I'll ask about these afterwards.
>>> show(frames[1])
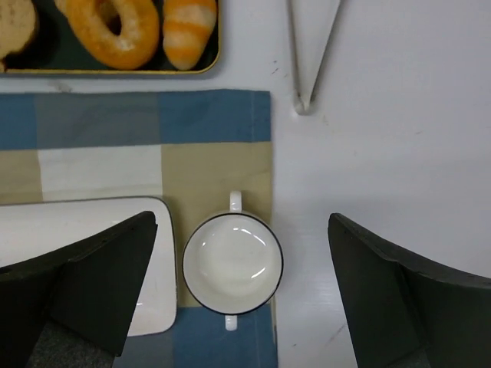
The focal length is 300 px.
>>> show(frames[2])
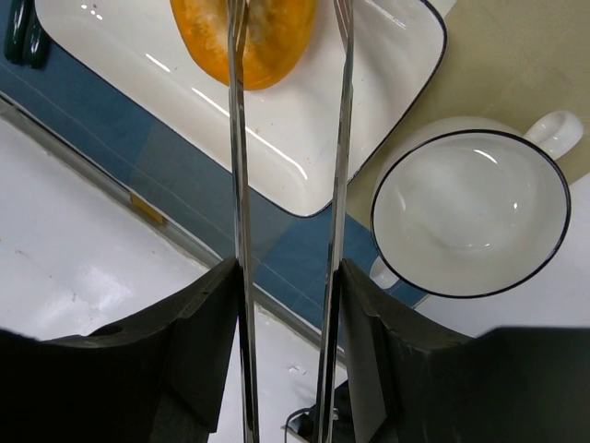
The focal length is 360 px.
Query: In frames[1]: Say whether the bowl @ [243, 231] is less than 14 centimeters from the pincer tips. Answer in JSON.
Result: {"estimate": false}
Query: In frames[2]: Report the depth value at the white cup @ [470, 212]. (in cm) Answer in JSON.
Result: {"estimate_cm": 24.4}
